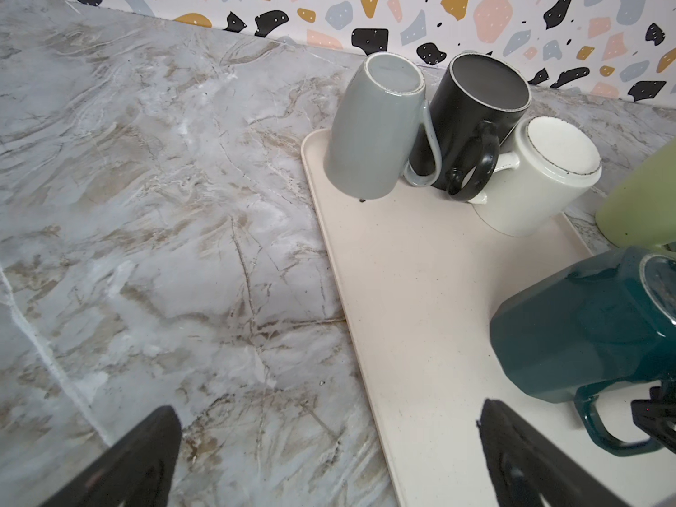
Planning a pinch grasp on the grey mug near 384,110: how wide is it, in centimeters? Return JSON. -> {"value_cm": 8.8}
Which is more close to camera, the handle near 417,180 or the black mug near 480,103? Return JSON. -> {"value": "black mug"}
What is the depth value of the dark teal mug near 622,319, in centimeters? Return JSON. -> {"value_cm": 16.8}
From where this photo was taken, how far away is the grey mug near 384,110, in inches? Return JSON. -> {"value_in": 9.2}
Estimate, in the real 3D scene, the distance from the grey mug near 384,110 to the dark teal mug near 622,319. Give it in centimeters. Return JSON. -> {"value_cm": 19.3}
